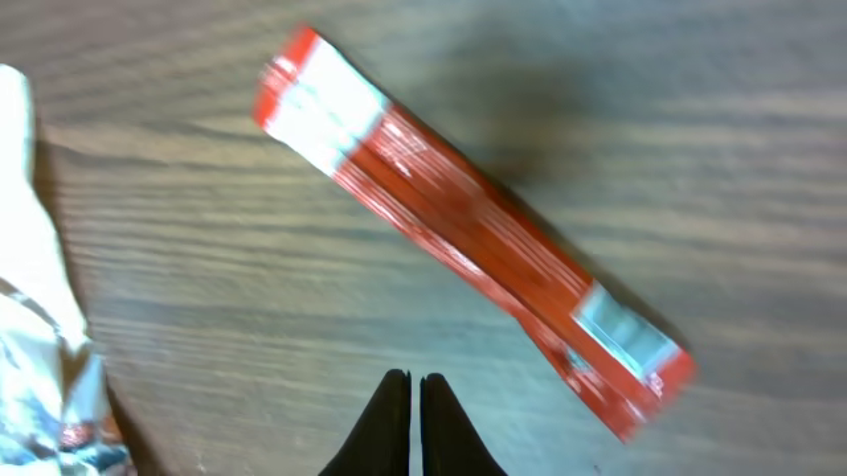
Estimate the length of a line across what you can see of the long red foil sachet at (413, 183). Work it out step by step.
Physical span ≈ 16.8 cm
Opposite edges: (272, 61), (666, 402)
Span in the image = sqrt((666 - 272)^2 + (402 - 61)^2) = 521 px
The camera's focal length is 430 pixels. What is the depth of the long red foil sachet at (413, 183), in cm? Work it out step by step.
Distance from the camera = focal length * physical span / span in the image = 430 * 16.8 / 521 = 13.9 cm
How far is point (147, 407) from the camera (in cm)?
19.9
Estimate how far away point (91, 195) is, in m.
0.167
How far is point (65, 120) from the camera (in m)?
0.159
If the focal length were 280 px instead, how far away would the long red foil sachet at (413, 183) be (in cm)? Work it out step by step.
Distance from the camera = focal length * physical span / span in the image = 280 * 16.8 / 521 = 9.0 cm
